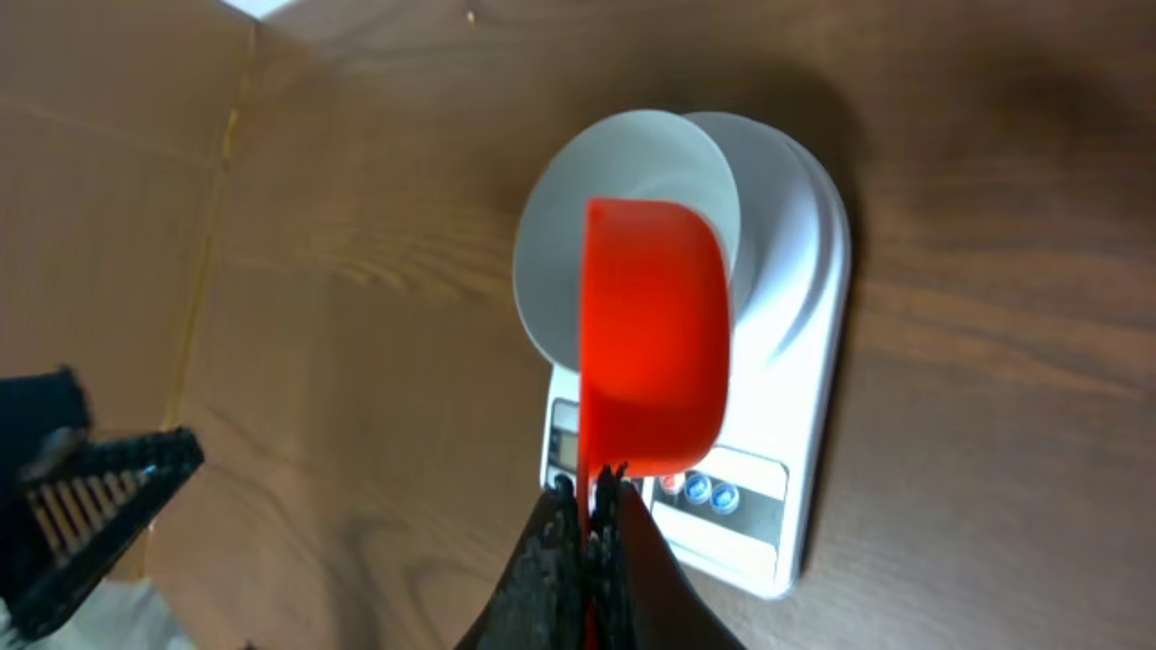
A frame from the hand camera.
Length of the scoop at [656, 300] (cm)? -> 5.2 cm.
